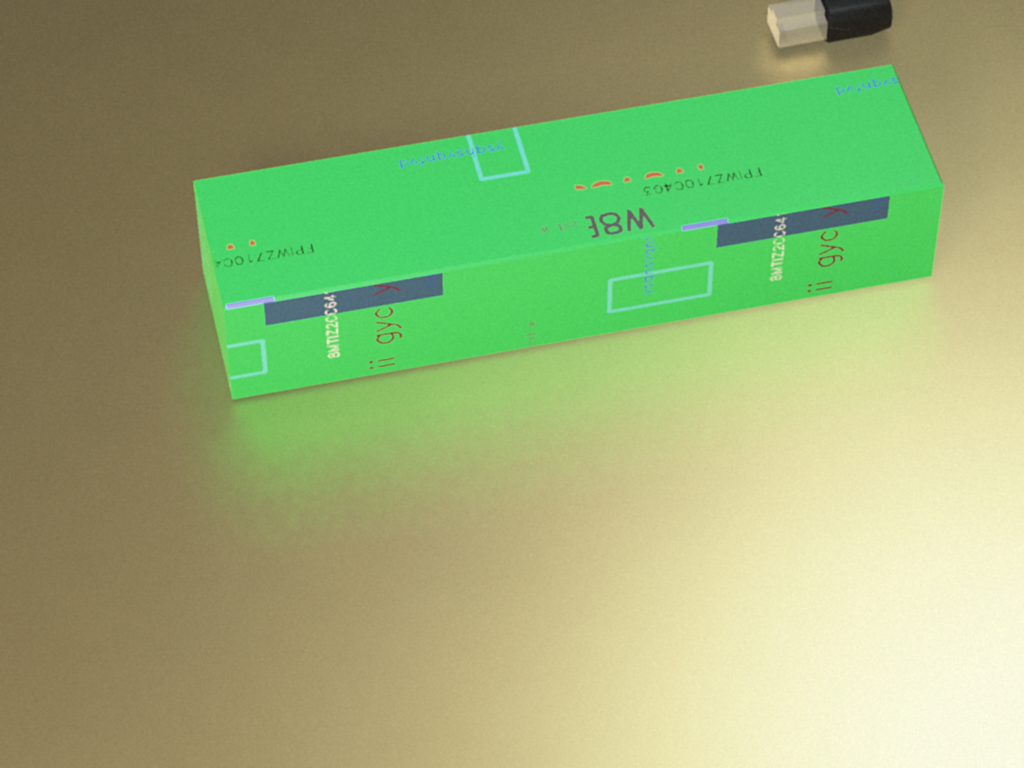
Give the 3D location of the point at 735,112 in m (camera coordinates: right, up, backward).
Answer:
(0.062, 0.075, -0.945)

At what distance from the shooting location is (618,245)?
0.92m

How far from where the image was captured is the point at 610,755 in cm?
85.7

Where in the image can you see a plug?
(827,20)

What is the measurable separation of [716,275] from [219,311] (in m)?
0.14

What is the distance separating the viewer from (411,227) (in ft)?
3.01

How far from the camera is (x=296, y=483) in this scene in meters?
0.91

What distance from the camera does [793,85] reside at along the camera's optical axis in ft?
3.12

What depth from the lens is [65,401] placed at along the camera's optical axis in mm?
930

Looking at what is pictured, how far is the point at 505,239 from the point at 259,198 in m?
0.07

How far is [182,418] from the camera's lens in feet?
3.04

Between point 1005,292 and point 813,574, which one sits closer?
point 813,574

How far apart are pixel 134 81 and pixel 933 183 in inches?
9.48

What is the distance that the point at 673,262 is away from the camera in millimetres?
928

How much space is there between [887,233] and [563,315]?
92 mm

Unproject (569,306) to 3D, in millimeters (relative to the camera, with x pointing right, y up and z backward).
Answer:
(16, 21, -932)

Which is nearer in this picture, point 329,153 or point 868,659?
point 868,659
